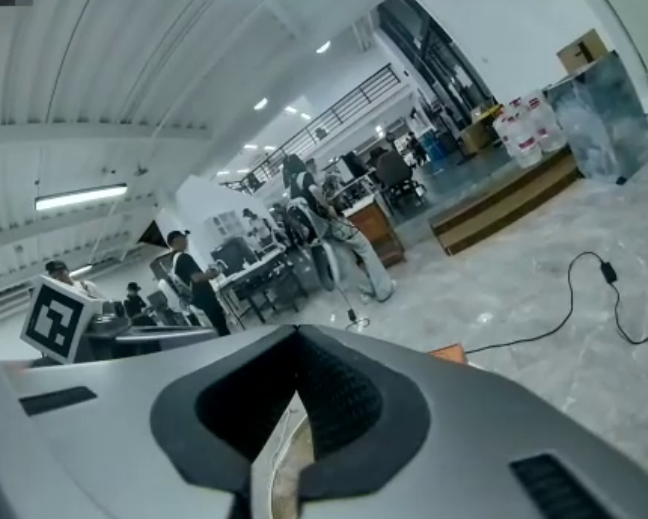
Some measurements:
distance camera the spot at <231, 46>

Roughly 1.580 metres.

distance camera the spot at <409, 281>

Roughly 2.040 metres.

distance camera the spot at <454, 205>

Roughly 2.314 metres.

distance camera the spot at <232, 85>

Roughly 2.196 metres.

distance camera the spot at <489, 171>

Roughly 2.222 metres.

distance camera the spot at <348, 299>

Roughly 2.423 metres.

